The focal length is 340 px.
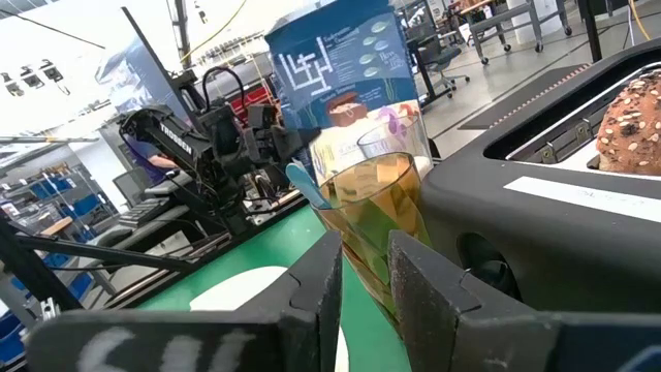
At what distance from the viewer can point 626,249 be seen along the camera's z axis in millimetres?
98

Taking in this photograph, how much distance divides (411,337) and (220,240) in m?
0.761

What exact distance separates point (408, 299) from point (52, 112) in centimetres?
503.2

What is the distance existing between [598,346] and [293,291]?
4.7 centimetres

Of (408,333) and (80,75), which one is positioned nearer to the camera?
(408,333)

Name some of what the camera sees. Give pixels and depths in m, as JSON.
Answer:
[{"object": "bagel", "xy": [632, 127], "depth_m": 0.158}]

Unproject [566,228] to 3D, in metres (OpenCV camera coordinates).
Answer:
(0.081, 0.014, 0.113)

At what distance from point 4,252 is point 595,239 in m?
0.868

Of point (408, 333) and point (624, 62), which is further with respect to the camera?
point (624, 62)

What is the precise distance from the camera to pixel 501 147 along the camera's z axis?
7.65 inches

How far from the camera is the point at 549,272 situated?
11.9 cm

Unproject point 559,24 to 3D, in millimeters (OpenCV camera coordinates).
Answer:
(3019, -2151, 4348)

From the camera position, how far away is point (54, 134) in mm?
3855

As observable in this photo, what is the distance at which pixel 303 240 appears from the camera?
25.54 inches

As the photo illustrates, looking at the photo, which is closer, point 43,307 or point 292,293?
point 292,293

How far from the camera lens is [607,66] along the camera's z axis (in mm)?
237

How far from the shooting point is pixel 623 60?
23.8 centimetres

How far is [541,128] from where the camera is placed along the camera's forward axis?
21.1cm
